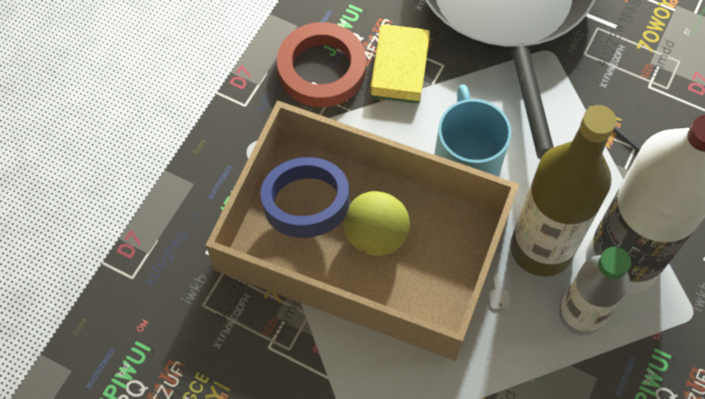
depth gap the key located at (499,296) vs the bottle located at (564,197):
6.3 inches
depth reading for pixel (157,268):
45.9 inches
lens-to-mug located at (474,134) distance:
48.8 inches
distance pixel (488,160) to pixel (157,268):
16.0 inches
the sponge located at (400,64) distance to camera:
49.6 inches
